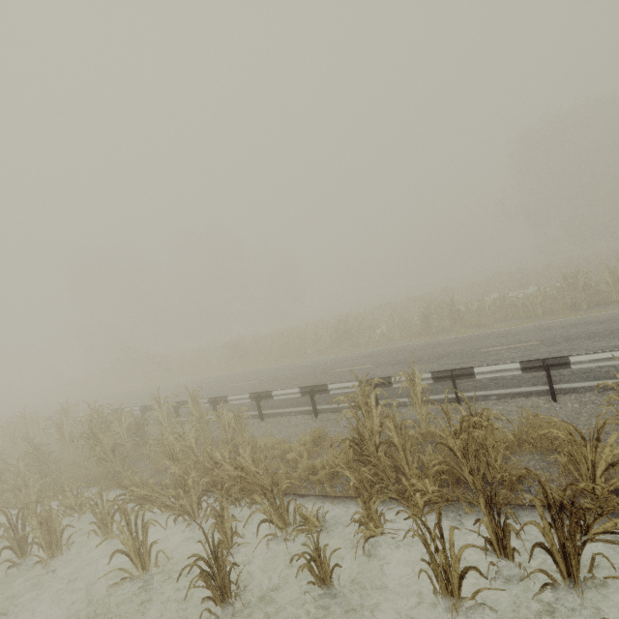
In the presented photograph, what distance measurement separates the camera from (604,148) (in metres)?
33.8

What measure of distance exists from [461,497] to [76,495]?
8915mm

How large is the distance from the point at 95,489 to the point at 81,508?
141cm

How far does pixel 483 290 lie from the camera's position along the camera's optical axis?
1093 inches

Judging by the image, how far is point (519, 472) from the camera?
15.7ft

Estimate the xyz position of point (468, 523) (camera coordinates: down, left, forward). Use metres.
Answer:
(3.36, -2.50, 4.86)

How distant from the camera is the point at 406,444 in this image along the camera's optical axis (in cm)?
548

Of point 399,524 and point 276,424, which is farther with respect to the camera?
point 276,424

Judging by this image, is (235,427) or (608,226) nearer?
(235,427)

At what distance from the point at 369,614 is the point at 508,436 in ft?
11.8

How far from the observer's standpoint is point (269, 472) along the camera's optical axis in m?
6.55

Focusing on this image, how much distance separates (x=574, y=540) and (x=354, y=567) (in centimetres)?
315

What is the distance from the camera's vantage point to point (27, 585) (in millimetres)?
6418

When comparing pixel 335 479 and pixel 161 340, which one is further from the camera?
pixel 161 340

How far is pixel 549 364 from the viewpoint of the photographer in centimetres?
711

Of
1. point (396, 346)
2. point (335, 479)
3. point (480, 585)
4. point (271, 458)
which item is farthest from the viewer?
point (396, 346)

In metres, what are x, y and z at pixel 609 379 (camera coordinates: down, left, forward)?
(1.59, -6.83, 7.04)

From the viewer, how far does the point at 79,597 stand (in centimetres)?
584

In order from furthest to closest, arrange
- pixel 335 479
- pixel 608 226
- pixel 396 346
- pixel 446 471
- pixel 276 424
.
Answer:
1. pixel 608 226
2. pixel 396 346
3. pixel 276 424
4. pixel 335 479
5. pixel 446 471

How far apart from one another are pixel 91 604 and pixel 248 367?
16441 mm

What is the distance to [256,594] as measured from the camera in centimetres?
501
